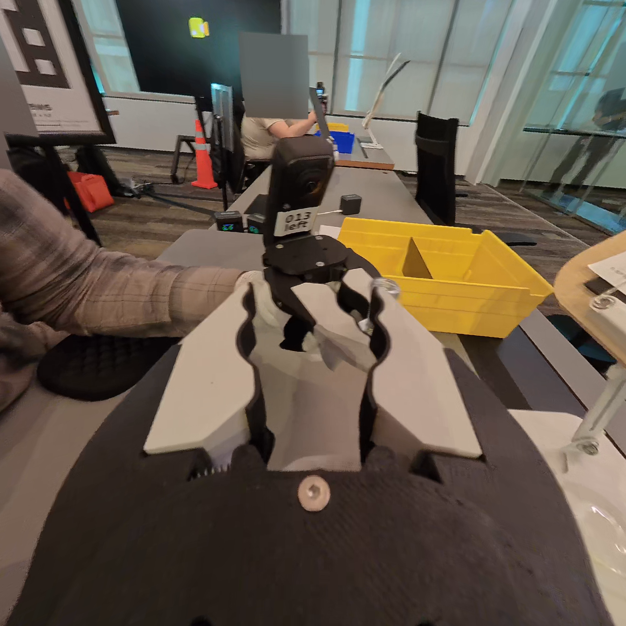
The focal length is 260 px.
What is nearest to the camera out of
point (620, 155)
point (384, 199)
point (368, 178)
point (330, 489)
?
point (330, 489)

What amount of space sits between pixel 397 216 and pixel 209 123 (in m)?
4.32

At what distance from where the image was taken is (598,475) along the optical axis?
26.5 cm

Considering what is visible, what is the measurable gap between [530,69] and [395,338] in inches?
222.47

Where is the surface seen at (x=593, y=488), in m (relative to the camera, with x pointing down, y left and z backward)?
(0.170, -0.273, -0.255)

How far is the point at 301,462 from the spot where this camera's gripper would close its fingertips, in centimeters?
19.9

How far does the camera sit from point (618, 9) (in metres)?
3.24

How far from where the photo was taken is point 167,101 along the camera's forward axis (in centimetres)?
423.3

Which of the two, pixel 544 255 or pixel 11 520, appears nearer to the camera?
pixel 11 520

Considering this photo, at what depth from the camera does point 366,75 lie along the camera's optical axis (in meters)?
4.02

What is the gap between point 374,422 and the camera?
0.07 metres

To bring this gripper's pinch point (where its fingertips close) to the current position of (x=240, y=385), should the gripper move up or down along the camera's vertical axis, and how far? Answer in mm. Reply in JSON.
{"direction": "down", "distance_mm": 36}

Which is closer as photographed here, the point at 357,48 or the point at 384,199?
the point at 384,199

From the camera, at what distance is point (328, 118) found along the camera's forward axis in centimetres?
429.4

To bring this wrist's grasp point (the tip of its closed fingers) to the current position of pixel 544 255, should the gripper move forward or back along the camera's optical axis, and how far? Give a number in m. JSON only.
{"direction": "forward", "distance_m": 2.276}

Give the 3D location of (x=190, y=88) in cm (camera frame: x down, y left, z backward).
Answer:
(-256.8, 140.7, -300.9)

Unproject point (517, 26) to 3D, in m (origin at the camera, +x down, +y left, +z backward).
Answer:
(-3.877, -2.772, -3.559)

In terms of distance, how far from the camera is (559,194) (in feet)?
12.93

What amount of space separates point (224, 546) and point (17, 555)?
0.30m

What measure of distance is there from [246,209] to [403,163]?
4.66 metres

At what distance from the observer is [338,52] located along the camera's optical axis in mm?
3871

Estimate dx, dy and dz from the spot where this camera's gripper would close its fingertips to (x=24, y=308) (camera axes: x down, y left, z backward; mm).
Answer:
(10, 322, -141)

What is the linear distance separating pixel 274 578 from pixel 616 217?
5109 mm

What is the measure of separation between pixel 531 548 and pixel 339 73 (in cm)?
544.7

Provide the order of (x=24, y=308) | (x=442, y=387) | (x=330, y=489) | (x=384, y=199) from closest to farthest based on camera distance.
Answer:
1. (x=330, y=489)
2. (x=442, y=387)
3. (x=24, y=308)
4. (x=384, y=199)

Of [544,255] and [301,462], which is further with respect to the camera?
[544,255]

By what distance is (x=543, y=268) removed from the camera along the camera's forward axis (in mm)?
2236
